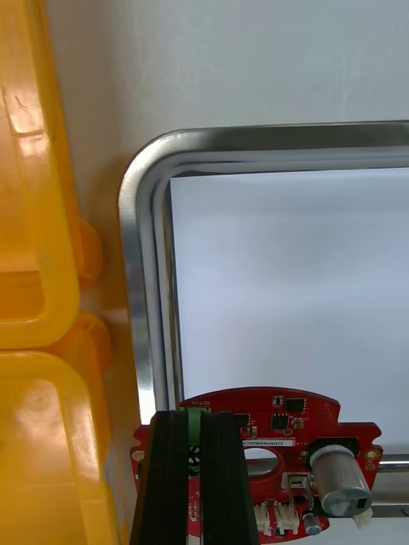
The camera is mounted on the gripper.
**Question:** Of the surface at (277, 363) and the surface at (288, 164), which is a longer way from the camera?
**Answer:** The surface at (277, 363)

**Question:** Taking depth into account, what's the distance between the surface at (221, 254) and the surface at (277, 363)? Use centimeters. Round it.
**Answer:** About 9 centimeters

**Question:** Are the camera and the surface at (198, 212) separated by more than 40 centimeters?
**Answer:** No

